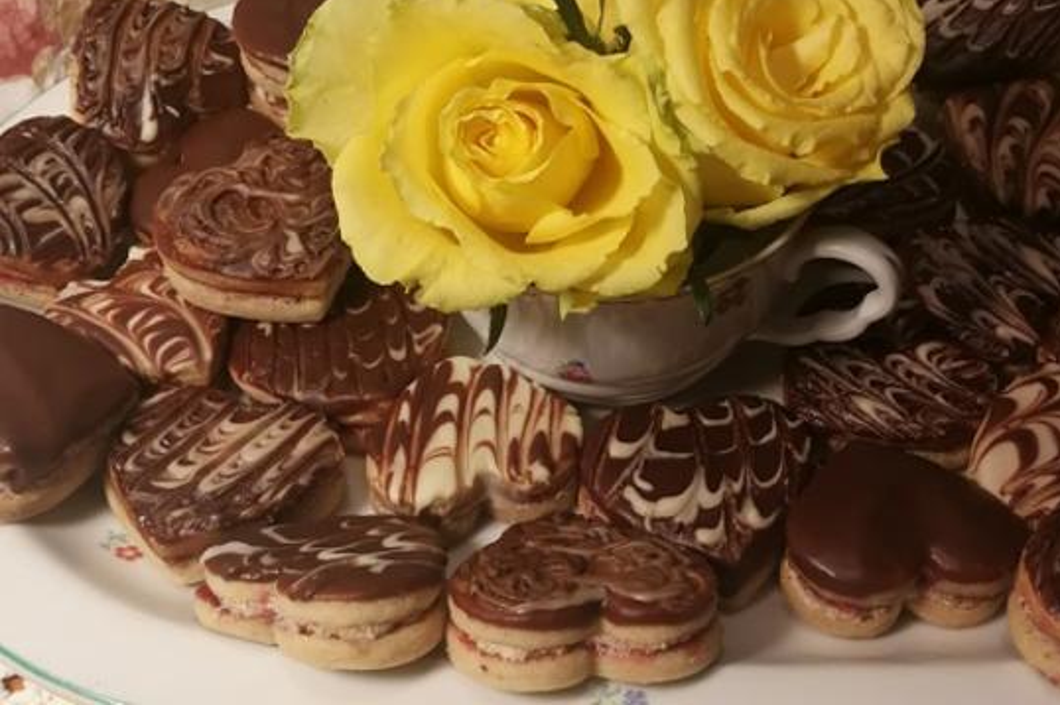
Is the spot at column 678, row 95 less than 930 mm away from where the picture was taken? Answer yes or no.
Yes.

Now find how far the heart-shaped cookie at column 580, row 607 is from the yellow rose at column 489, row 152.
Measured point to point, the yellow rose at column 489, row 152 and the heart-shaped cookie at column 580, row 607 are 97 mm apart.

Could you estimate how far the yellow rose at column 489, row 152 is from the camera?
The distance between the camera and the yellow rose at column 489, row 152 comes out to 497 mm.

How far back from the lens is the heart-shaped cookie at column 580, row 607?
The distance between the camera and the heart-shaped cookie at column 580, row 607 comes out to 504 mm.

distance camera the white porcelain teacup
The camera sees the white porcelain teacup at a depth of 546 mm.

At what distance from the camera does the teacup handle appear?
The distance between the lens and the teacup handle is 567 mm.

